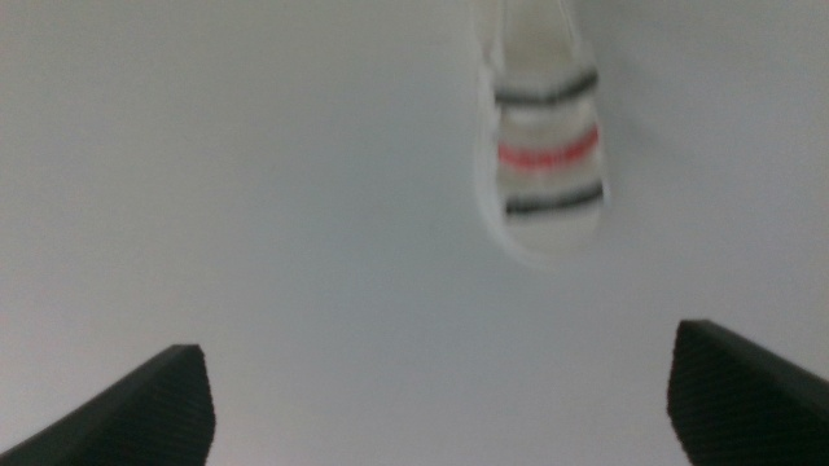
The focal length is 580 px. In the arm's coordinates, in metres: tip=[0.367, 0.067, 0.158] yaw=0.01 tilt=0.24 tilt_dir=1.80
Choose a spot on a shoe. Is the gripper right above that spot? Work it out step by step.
Shoe: pixel (547, 143)
Going straight down, the gripper lands at: (445, 245)
Gap right in the image ~ 0.045 m
Gap up in the image ~ 0.045 m
Image right, in the arm's axes = (cos(yaw), sin(yaw)) = (cos(0.01), sin(0.01)) = (1.000, 0.010)
Image up, in the arm's axes = (-sin(yaw), cos(yaw)) = (-0.010, 1.000)
Move = gap right * image right + gap up * image up = 0.045 * (1.000, 0.010) + 0.045 * (-0.010, 1.000) = (0.045, 0.045) m
Target = tip + move = (0.367, 0.067) + (0.045, 0.045) = (0.412, 0.112) m
Distance to move = sqrt(0.045**2 + 0.045**2) = 0.064 m
Lined up (within 0.02 m)? 0.064 >= 0.02, so no
